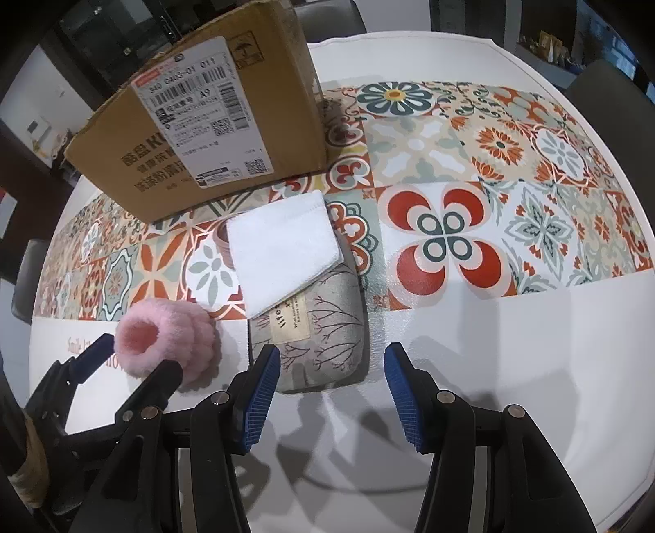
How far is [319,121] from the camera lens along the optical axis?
0.176 m

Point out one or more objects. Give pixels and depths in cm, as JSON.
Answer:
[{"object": "folded white cloth", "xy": [283, 250], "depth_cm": 14.9}, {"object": "grey printed fabric pouch", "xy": [317, 336], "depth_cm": 13.2}]

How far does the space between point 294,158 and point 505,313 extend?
0.192m

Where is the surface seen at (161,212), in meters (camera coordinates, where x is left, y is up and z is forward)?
(0.185, 0.076, 0.222)

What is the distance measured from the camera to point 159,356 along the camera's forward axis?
0.127 m

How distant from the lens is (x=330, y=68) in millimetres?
288

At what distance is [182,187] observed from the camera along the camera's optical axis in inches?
7.64

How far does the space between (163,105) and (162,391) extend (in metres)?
0.179

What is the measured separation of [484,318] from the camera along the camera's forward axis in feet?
0.453

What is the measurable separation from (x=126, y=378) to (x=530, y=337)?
356 mm

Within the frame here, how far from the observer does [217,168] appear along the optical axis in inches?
7.08

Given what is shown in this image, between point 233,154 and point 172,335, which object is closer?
point 172,335

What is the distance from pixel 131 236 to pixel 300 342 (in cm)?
28.9

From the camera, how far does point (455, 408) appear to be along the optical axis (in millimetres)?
69

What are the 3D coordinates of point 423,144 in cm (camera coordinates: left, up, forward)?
(-8.4, 12.5, 19.4)

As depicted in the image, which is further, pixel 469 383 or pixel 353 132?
pixel 353 132

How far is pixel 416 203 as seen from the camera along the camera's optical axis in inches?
6.89

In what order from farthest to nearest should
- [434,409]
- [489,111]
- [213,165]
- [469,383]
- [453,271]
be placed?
1. [489,111]
2. [213,165]
3. [453,271]
4. [469,383]
5. [434,409]
